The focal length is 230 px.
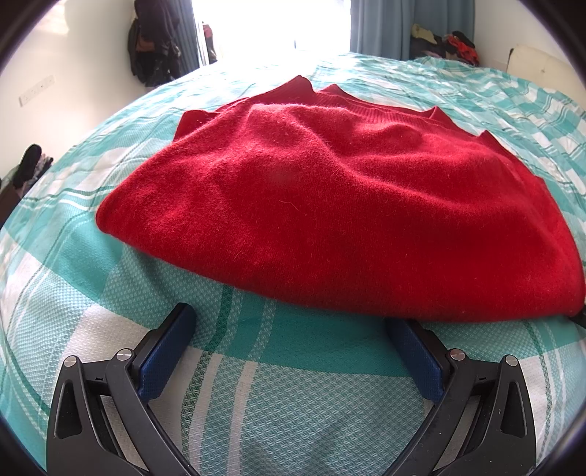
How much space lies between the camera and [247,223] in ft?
0.305

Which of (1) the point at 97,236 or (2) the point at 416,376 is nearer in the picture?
(2) the point at 416,376

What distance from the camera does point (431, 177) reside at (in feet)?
0.327

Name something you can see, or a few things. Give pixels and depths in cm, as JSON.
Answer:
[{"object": "red sweater", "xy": [329, 205], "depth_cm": 8.8}]

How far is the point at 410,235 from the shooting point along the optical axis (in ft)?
0.272

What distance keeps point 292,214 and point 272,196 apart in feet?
0.041

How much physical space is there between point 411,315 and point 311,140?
0.095m

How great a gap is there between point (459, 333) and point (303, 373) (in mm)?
74

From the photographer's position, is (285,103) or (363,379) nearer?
(363,379)

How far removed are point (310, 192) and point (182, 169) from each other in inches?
2.99

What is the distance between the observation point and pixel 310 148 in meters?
0.103

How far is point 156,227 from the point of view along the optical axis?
93 millimetres

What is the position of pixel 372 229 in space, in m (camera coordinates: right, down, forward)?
(0.032, -0.005, 0.084)

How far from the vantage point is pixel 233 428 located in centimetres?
6.1

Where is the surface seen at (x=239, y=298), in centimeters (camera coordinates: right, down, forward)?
(-2.2, 2.5, 9.6)

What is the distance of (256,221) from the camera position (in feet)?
0.305

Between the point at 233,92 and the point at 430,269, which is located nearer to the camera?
the point at 430,269

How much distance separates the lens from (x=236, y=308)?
9.4 cm
